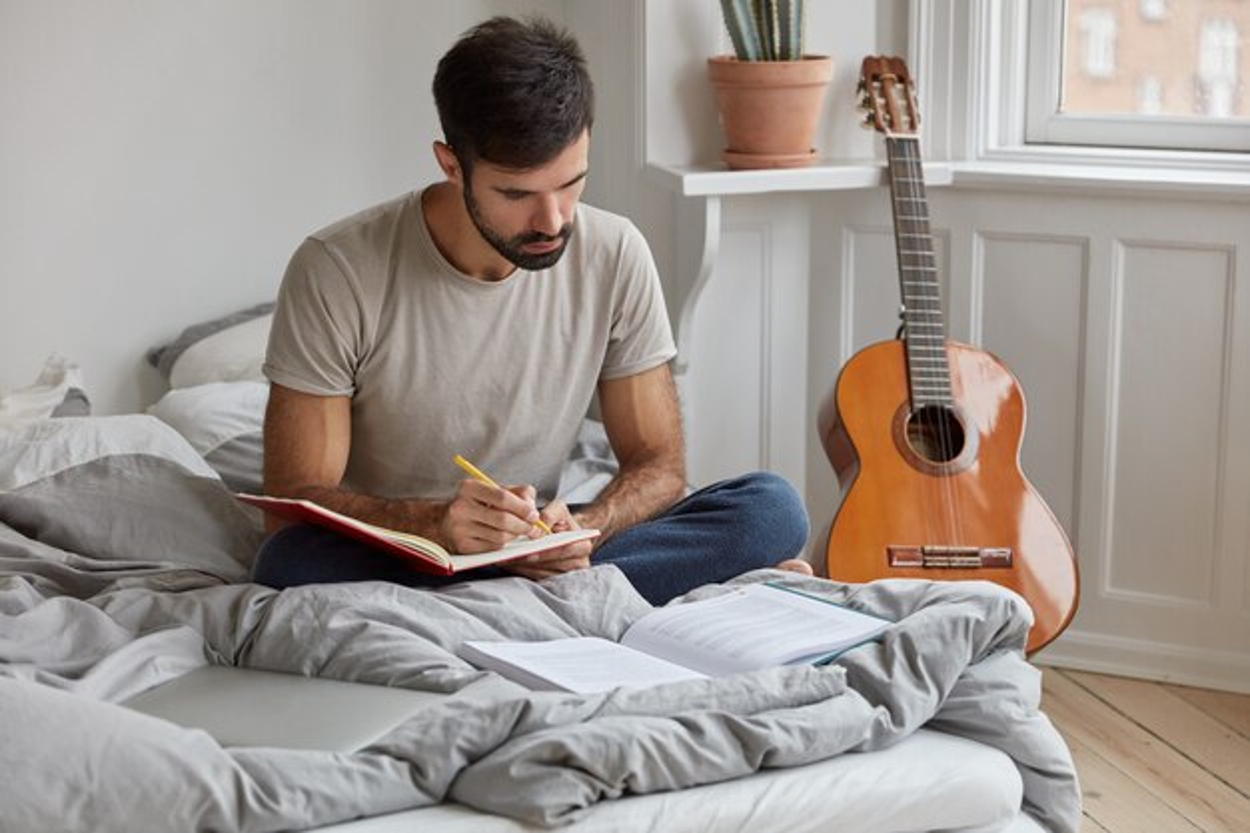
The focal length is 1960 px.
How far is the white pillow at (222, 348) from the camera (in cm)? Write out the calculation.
Edge pixels: (169, 388), (273, 313)
True size ≈ 20.6 cm
Size in pixels = √((273 - 169)² + (388 - 313)²) = 128 px
Depth = focal length · true size / size in pixels = 1960 · 20.6 / 128 = 315.4 cm
